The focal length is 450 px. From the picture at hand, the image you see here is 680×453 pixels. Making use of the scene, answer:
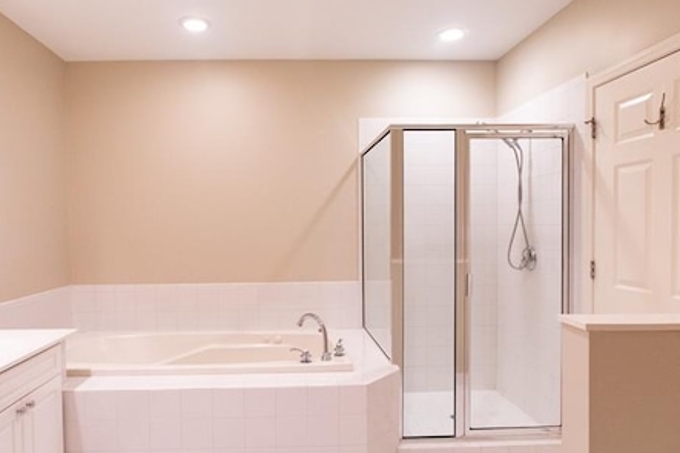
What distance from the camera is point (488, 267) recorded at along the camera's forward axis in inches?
125

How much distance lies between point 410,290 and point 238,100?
1.87 metres

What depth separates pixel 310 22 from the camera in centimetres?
274

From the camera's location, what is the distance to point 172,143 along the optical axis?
3.28m

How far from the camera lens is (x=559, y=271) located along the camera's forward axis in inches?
109

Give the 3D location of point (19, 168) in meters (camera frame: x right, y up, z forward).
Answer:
(-1.96, 0.36, 2.57)

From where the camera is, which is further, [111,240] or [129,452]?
[111,240]

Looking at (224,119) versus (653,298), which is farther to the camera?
(224,119)

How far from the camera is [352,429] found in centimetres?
226

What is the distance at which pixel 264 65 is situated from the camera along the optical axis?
3343 mm

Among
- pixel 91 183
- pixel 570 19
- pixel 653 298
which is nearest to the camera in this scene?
pixel 653 298

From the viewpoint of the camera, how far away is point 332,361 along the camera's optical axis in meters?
2.55

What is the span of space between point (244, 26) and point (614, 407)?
2.63m

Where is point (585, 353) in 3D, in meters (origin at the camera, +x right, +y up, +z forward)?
(0.74, -0.39, 1.44)

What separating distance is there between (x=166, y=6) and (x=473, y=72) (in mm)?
2263

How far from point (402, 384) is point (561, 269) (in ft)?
3.76

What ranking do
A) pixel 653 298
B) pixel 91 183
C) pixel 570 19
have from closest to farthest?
pixel 653 298, pixel 570 19, pixel 91 183

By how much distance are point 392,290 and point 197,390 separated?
121 centimetres

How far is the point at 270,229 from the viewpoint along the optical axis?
337 cm

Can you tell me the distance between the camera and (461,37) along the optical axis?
3.08 metres

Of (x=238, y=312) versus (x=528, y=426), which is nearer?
(x=528, y=426)

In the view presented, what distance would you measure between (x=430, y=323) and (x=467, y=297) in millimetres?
274

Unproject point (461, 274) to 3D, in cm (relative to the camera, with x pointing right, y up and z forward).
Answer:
(69, -28, 269)
